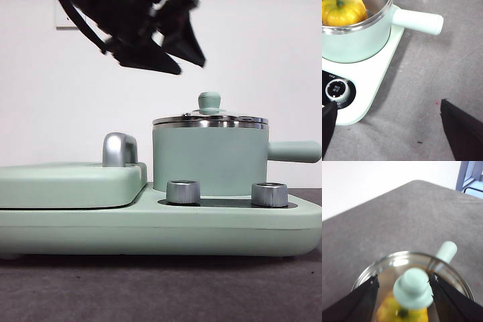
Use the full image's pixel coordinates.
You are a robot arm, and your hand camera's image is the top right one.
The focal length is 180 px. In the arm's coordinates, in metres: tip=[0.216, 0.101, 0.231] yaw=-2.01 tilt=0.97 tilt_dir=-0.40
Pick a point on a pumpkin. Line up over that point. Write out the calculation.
Pumpkin: at (342, 8)
Where the gripper would land: (394, 155)
Error right in the picture ≈ -0.082 m
Error up in the picture ≈ 0.203 m
Picture right, in the arm's axes = (cos(yaw), sin(yaw)) = (cos(-2.01), sin(-2.01)) = (-0.425, -0.905)
Picture up, in the arm's axes = (-sin(yaw), cos(yaw)) = (0.905, -0.425)
Move = error right · picture right + error up · picture up = -0.082 · (-0.425, -0.905) + 0.203 · (0.905, -0.425) = (0.219, -0.012) m
Goal = tip + move = (0.216, 0.101) + (0.219, -0.012) = (0.435, 0.089) m
Distance to move = √(0.219² + (-0.012)²) = 0.219 m
Already lined up (within 0.02 m)? 0.219 ≥ 0.02, so no
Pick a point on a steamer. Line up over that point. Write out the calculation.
Steamer: at (353, 41)
Where the gripper would land: (394, 155)
Error right in the picture ≈ -0.056 m
Error up in the picture ≈ 0.129 m
Picture right, in the arm's axes = (cos(yaw), sin(yaw)) = (cos(-2.01), sin(-2.01)) = (-0.425, -0.905)
Picture up, in the arm's axes = (-sin(yaw), cos(yaw)) = (0.905, -0.425)
Move = error right · picture right + error up · picture up = -0.056 · (-0.425, -0.905) + 0.129 · (0.905, -0.425) = (0.141, -0.004) m
Goal = tip + move = (0.216, 0.101) + (0.141, -0.004) = (0.357, 0.097) m
Distance to move = √(0.141² + (-0.004)²) = 0.141 m
Already lined up (within 0.02 m)? 0.141 ≥ 0.02, so no
